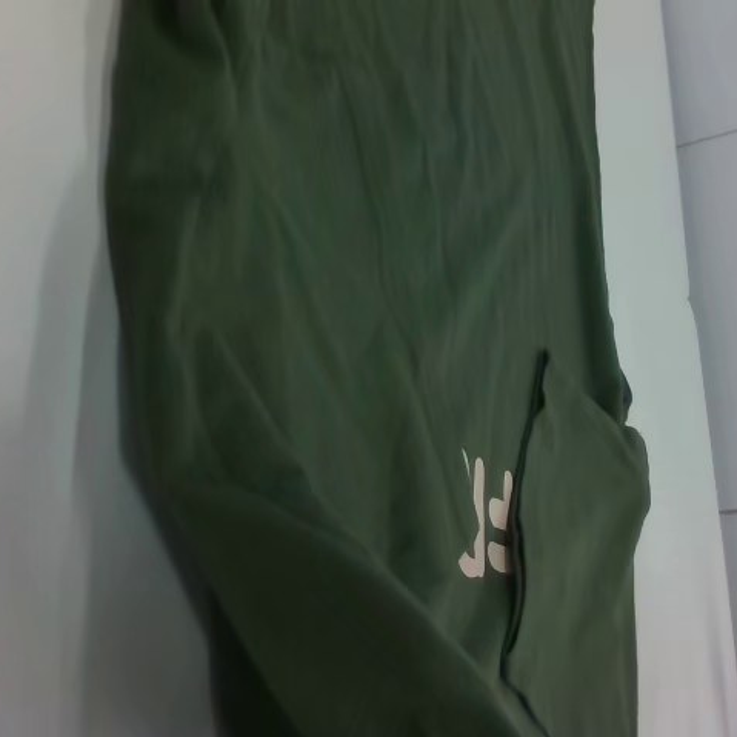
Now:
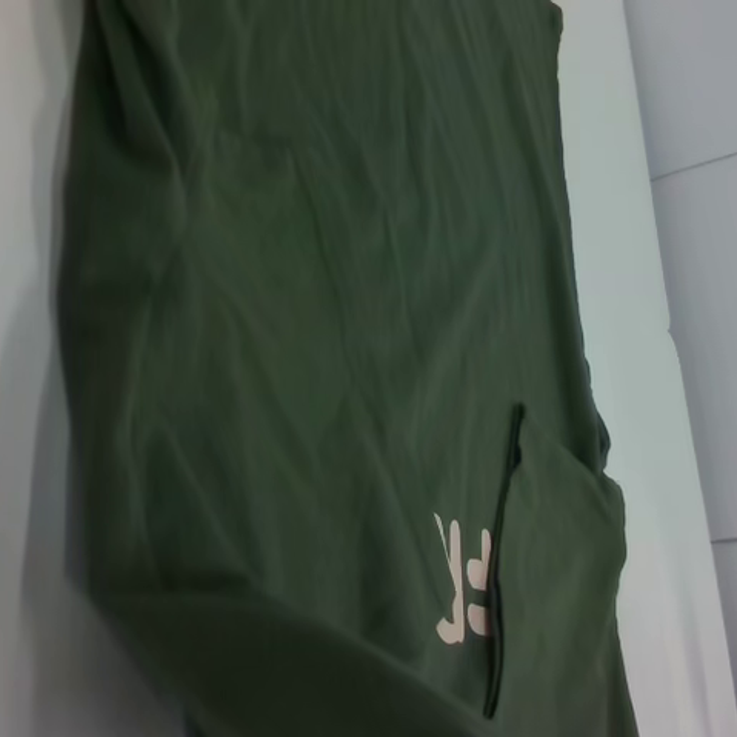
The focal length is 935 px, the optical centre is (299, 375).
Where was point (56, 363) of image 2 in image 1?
[103, 253]
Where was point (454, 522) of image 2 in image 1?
[479, 460]
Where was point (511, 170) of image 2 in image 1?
[545, 117]
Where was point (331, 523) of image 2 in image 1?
[364, 445]
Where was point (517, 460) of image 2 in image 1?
[541, 405]
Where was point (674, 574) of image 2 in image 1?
[685, 537]
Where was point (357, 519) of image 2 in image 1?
[389, 443]
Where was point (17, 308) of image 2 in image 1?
[67, 193]
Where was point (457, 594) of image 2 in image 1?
[480, 531]
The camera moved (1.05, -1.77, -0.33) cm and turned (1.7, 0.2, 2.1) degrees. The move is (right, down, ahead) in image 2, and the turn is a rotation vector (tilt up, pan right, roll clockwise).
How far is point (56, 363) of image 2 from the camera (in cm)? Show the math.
In image 1: (103, 253)
Lens distortion: small
With the camera's turn undone = (103, 253) rotated by (-1.7, -0.2, -2.1) degrees = (96, 288)
Disparity in y = 288 - 363 = -75 px
Pixels from centre = 288 - 375 = -87 px
Depth = (focal length × move down - pixels from centre × move ahead) / disparity = (935 × (-1.77) - (-87) × (-0.33)) / (-75) = (-1654.95 - 28.71) / (-75) = -1683.66 / (-75) = 22.4 cm
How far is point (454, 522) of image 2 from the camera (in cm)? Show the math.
In image 1: (479, 460)
Lens distortion: small
With the camera's turn undone = (479, 460) rotated by (-1.7, -0.2, -2.1) degrees = (480, 481)
Disparity in y = 481 - 522 = -41 px
Pixels from centre = 481 - 375 = 106 px
Depth = (focal length × move down - pixels from centre × move ahead) / disparity = (935 × (-1.77) - 106 × (-0.33)) / (-41) = (-1654.95 - (-34.98)) / (-41) = -1619.97 / (-41) = 39.5 cm
